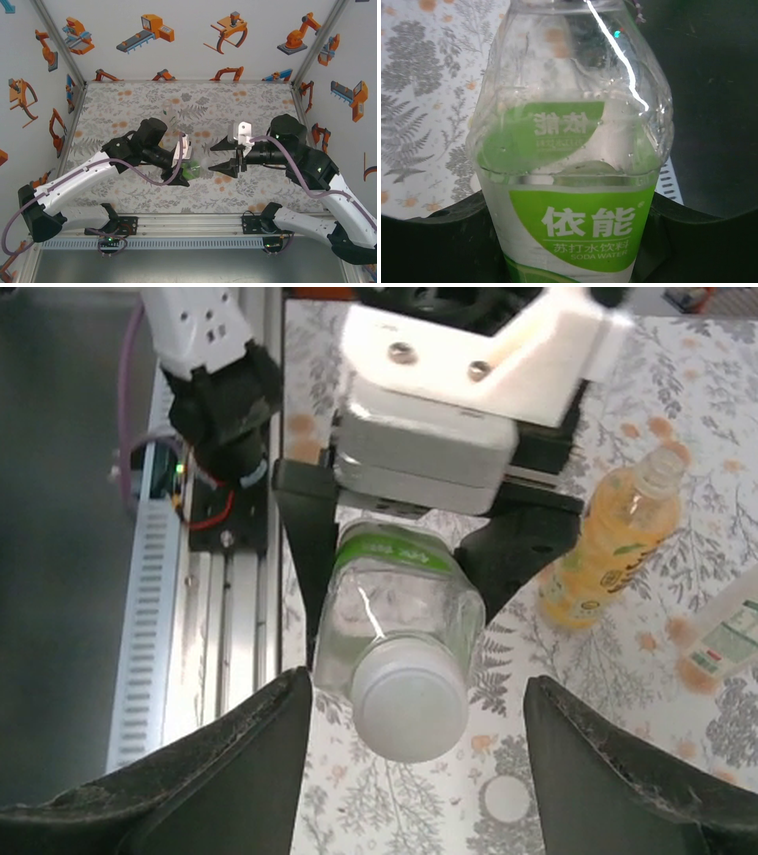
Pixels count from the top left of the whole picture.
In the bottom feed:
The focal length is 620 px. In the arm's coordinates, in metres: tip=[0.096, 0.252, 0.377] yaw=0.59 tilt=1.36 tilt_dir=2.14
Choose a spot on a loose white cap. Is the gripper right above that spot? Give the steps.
Loose white cap: at (504, 798)
Spot straight below the gripper: (408, 712)
Offset right in the image ~ 0.114 m
Offset up in the image ~ 0.045 m, after correcting for the viewing angle (in raw pixels, the point is below the landing spot)
Image right, in the arm's axes = (cos(yaw), sin(yaw)) = (cos(0.59), sin(0.59)) = (0.831, 0.556)
Image up, in the arm's axes = (-sin(yaw), cos(yaw)) = (-0.556, 0.831)
Move = offset right * image right + offset up * image up = 0.114 * (0.831, 0.556) + 0.045 * (-0.556, 0.831) = (0.070, 0.101) m
Goal = tip + move = (0.096, 0.252) + (0.070, 0.101) = (0.166, 0.353) m
Length of the move = sqrt(0.070**2 + 0.101**2) = 0.123 m
Lined up (within 0.02 m)? 0.123 >= 0.02, so no
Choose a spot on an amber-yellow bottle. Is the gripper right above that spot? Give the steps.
Amber-yellow bottle: at (612, 541)
Spot straight below the gripper: (408, 712)
Offset right in the image ~ 0.162 m
Offset up in the image ~ 0.196 m
Image right, in the arm's axes = (cos(yaw), sin(yaw)) = (cos(0.59), sin(0.59)) = (0.831, 0.556)
Image up, in the arm's axes = (-sin(yaw), cos(yaw)) = (-0.556, 0.831)
Move = offset right * image right + offset up * image up = 0.162 * (0.831, 0.556) + 0.196 * (-0.556, 0.831) = (0.026, 0.253) m
Goal = tip + move = (0.096, 0.252) + (0.026, 0.253) = (0.122, 0.505) m
Length of the move = sqrt(0.026**2 + 0.253**2) = 0.254 m
Lined up (within 0.02 m)? 0.254 >= 0.02, so no
